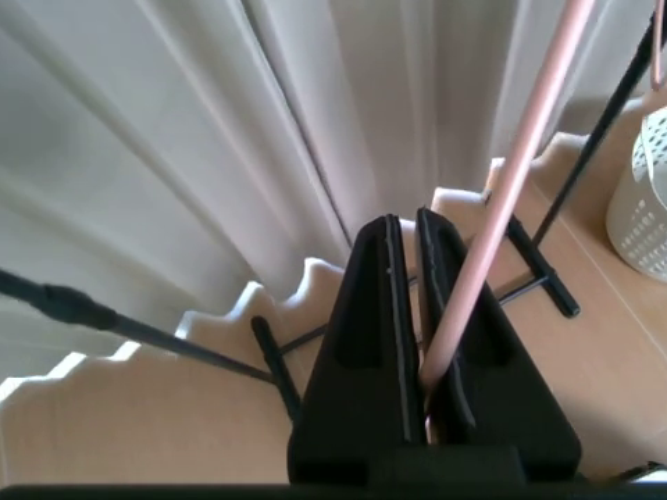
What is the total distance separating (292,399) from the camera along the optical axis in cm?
116.9

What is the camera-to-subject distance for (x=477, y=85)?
2.887ft

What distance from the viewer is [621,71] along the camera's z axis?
42.18 inches

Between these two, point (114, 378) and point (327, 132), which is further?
point (114, 378)

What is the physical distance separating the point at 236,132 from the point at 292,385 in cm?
69.7

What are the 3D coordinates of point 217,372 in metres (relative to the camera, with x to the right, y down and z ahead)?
(-0.314, 0.334, 1.266)

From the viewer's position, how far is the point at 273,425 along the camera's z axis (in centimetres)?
118.1

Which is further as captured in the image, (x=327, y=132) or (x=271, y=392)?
(x=271, y=392)

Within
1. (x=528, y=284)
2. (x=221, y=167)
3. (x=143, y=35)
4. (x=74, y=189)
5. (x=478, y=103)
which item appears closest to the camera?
(x=143, y=35)

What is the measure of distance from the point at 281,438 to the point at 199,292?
427 mm

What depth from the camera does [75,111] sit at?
23.08 inches

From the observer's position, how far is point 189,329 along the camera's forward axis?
1.319 metres

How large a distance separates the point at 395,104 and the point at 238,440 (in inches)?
35.85

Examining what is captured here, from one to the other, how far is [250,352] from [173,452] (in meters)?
0.318

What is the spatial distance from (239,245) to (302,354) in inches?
16.48

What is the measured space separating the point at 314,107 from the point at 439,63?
281mm

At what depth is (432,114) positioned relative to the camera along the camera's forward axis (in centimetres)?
94.8

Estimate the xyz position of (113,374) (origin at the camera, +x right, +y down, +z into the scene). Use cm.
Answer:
(-62.0, 35.1, 133.1)

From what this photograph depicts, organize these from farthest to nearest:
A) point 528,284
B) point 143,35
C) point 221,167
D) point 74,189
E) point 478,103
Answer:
point 528,284, point 478,103, point 221,167, point 74,189, point 143,35

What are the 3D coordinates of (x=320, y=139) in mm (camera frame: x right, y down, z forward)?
(-22, -190, 785)

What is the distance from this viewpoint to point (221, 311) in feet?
4.015

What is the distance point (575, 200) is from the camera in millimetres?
1236

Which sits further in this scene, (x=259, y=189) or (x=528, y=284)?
(x=528, y=284)
